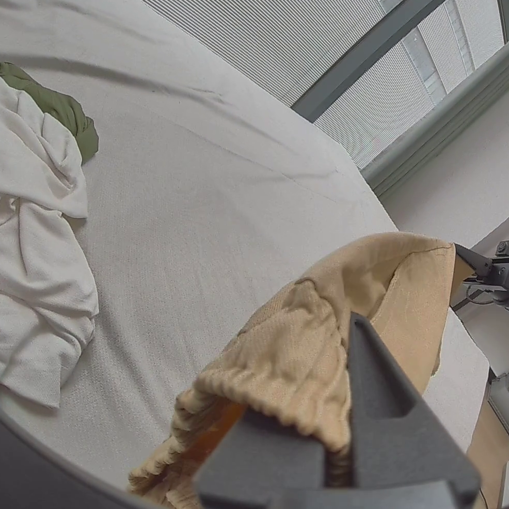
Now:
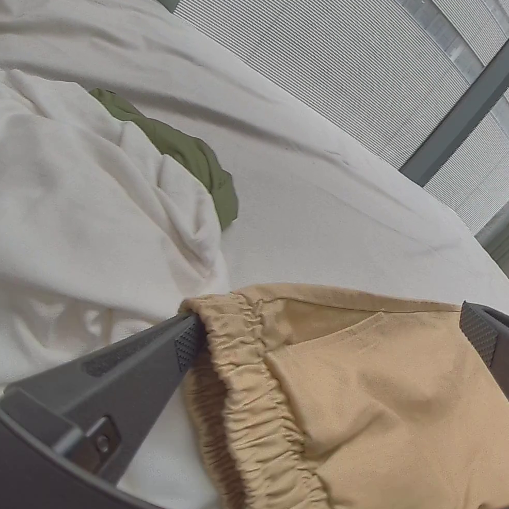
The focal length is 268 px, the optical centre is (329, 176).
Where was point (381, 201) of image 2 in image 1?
[245, 135]
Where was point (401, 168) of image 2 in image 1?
[295, 104]
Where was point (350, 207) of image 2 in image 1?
[205, 140]
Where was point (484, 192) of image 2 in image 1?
[374, 132]
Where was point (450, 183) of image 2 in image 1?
[340, 120]
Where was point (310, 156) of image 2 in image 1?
[178, 96]
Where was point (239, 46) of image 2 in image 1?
out of view
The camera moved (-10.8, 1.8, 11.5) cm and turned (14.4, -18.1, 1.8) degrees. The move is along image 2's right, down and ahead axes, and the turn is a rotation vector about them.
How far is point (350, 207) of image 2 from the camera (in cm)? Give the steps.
Match in image 1: (205, 140)
Lens distortion: too large to triangulate
Estimated depth ≈ 43.0 cm
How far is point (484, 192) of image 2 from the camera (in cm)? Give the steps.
Match in image 1: (374, 132)
Lens distortion: too large to triangulate
Estimated depth ≈ 153.7 cm
